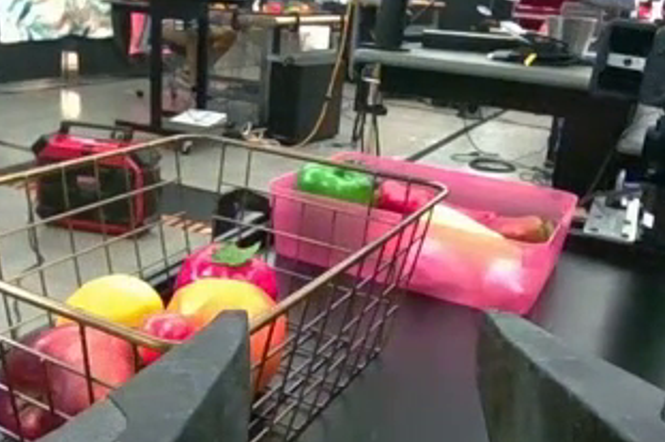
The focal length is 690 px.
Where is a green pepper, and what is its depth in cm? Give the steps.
Pixel: (336, 182)
Endpoints: (298, 175), (373, 190)
Size in pixels = sqrt((373 - 298)^2 + (190 - 175)^2) = 76 px
Physical size ≈ 7.1 cm
Depth = focal length * physical size / size in pixels = 690 * 7.1 / 76 = 64.5 cm
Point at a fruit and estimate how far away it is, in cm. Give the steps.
Pixel: (223, 261)
Endpoints: (185, 261), (276, 273)
Size in pixels = sqrt((276 - 185)^2 + (273 - 261)^2) = 92 px
Physical size ≈ 6.3 cm
Depth = focal length * physical size / size in pixels = 690 * 6.3 / 92 = 47.2 cm
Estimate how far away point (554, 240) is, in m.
0.582
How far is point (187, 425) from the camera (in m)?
0.069
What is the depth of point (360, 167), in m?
0.675
